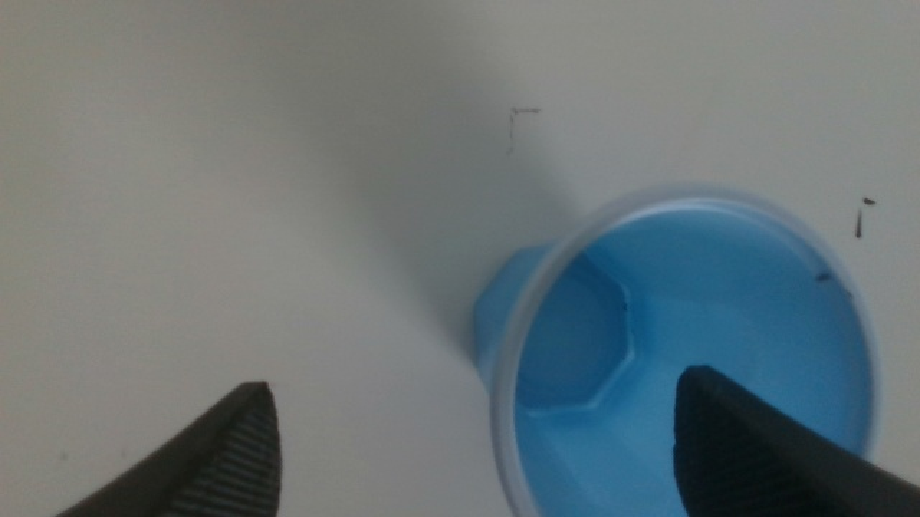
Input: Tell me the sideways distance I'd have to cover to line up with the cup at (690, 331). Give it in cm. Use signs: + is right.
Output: +5.5
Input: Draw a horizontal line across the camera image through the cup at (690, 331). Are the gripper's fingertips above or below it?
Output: below
